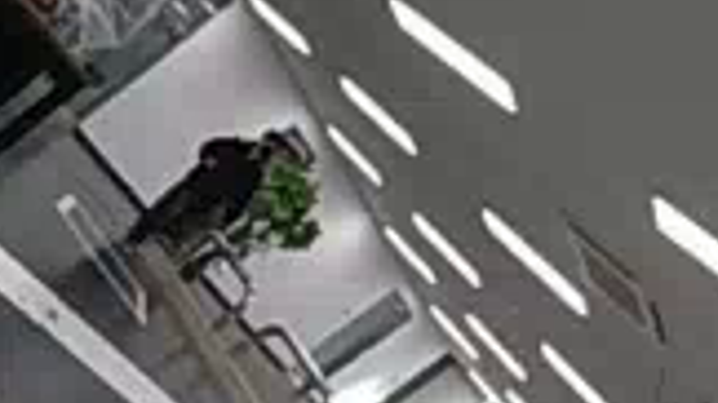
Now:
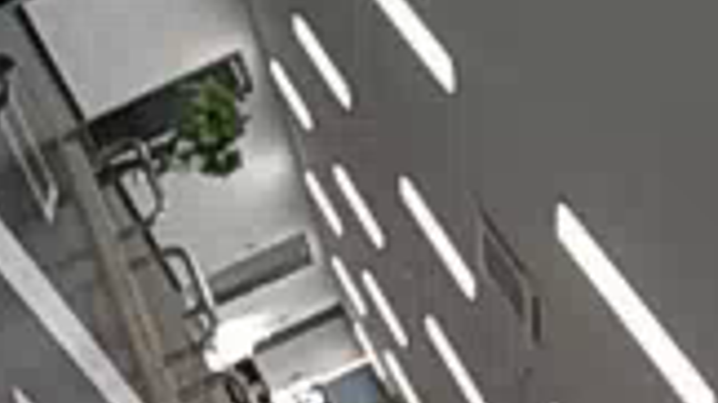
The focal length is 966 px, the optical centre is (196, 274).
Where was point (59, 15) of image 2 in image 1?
[113, 126]
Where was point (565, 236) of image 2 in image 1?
[667, 230]
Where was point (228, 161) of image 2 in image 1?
[306, 232]
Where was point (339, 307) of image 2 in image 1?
[448, 356]
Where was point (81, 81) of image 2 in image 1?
[146, 184]
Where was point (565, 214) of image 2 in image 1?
[662, 208]
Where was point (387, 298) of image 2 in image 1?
[497, 336]
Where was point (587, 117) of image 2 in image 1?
[660, 102]
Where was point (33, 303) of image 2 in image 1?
out of view
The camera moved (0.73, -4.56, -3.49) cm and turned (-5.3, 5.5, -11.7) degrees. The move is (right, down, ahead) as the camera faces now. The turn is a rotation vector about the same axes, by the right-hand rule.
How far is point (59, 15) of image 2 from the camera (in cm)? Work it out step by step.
Same point in image 1: (113, 126)
Lens distortion: small
With the camera's turn undone = (113, 126) rotated by (5.3, -5.5, 11.7) degrees = (59, 7)
Disparity in y = 7 - 15 = -8 px, too small to triangulate
Depth by eye: about 662.5 cm
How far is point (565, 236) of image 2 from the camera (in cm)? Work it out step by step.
Same point in image 1: (667, 230)
Lens distortion: small
With the camera's turn undone = (667, 230) rotated by (5.3, -5.5, 11.7) degrees = (567, 228)
Disparity in y = 228 - 236 = -8 px, too small to triangulate
Depth by eye: about 487.3 cm
